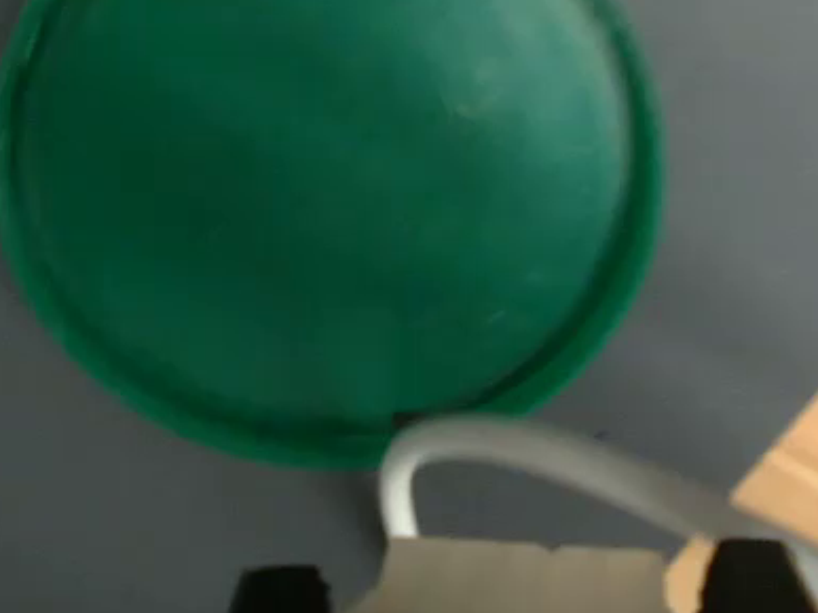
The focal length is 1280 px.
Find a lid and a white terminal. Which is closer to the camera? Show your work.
Lid: pixel (322, 146), depth ≈ 17.2 cm
White terminal: pixel (502, 590), depth ≈ 10.2 cm
Comparison: 10.2 < 17.2
Closer to the camera: white terminal
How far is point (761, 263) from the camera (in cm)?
18.3
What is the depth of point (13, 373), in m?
0.184
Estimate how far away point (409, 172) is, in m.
0.174
